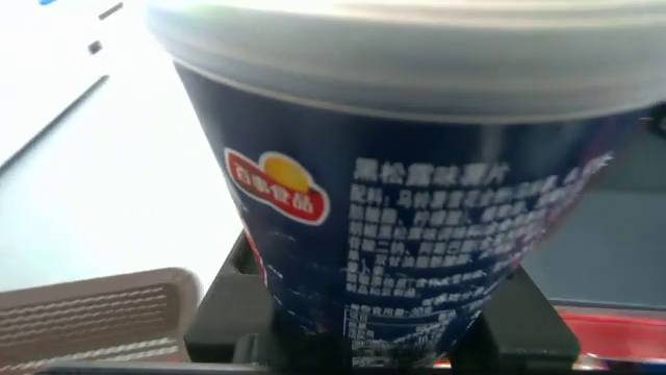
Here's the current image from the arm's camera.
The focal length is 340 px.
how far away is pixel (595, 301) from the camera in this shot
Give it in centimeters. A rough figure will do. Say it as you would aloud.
thirty-eight centimetres

